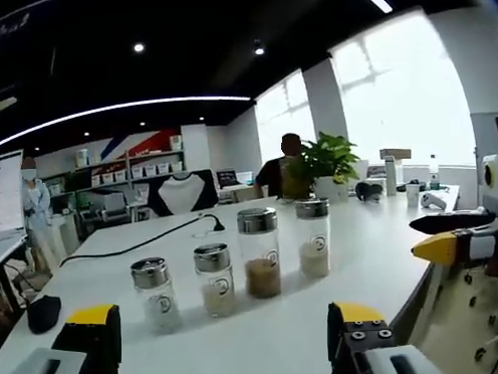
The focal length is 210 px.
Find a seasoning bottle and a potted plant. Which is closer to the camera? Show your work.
Seasoning bottle: at (257, 222), depth ≈ 26.8 cm
Potted plant: at (324, 162), depth ≈ 96.4 cm
Depths: 26.8 < 96.4
Closer: seasoning bottle
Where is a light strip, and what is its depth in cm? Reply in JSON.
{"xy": [186, 99], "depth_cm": 354.6}
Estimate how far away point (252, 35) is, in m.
2.143
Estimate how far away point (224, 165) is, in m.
5.610
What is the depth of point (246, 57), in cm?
274.9
